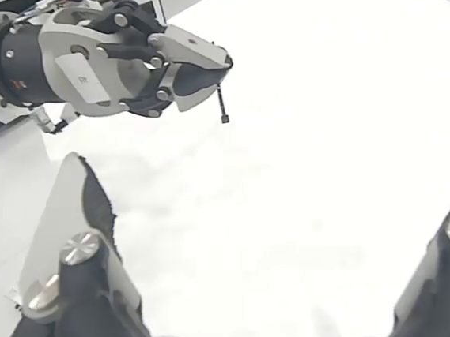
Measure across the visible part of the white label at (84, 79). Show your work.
Real size ≈ 3.8 cm
Edges: (66, 54), (100, 101)
Size in the image = √((100 − 66)² + (101 − 54)²) = 58 px
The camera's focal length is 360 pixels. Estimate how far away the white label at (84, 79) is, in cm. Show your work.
Depth = focal length × real size / size in the image = 360 × 3.8 / 58 = 23.6 cm
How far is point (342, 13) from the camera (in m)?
0.544
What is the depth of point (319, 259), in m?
0.340
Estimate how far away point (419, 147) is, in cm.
38.4
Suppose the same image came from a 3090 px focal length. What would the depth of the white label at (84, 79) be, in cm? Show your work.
Depth = focal length × real size / size in the image = 3090 × 3.8 / 58 = 202.4 cm
